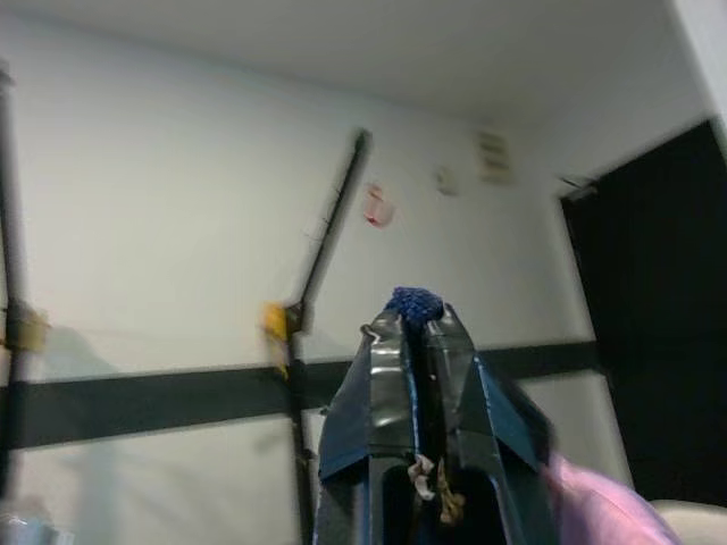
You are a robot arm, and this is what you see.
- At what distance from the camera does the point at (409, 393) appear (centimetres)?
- 7.6 centimetres
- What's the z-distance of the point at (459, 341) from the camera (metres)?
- 0.088 metres
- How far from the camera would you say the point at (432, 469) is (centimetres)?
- 6.7 centimetres
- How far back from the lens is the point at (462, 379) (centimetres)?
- 7.8 centimetres
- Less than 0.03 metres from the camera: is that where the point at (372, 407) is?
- nope
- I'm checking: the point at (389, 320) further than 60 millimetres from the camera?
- yep
